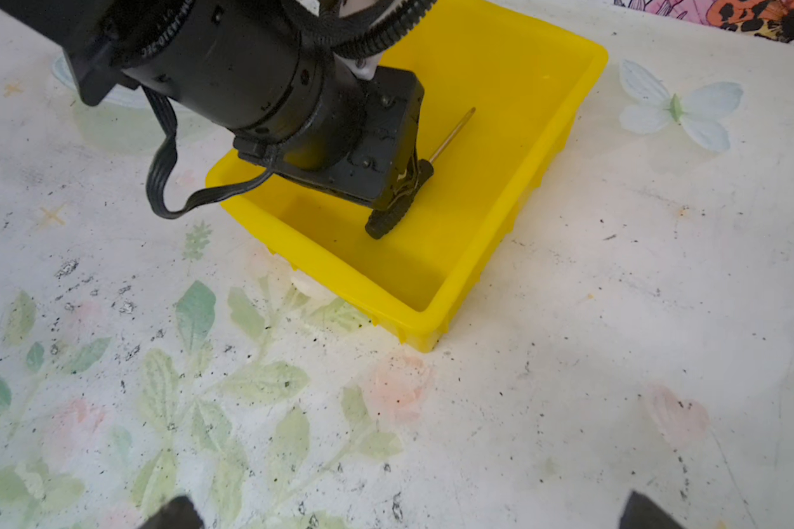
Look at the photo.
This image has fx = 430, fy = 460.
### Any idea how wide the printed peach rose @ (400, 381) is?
roughly 38mm

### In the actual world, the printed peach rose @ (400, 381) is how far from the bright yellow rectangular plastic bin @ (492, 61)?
The distance is about 250mm.

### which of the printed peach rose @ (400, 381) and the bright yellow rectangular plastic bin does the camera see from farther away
It's the bright yellow rectangular plastic bin.

